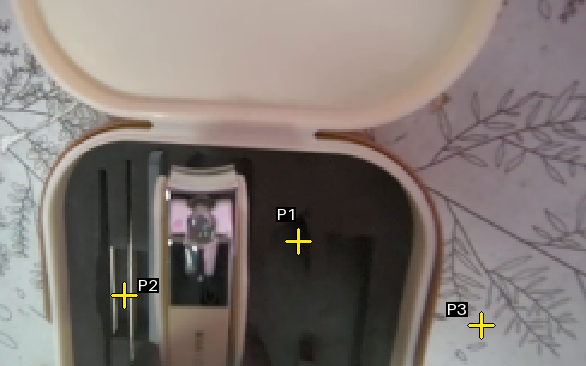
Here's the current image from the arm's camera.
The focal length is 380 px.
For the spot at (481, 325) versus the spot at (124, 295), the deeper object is the spot at (481, 325).
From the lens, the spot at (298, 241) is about 11 cm away.
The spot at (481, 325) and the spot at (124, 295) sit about 11 cm from each other.
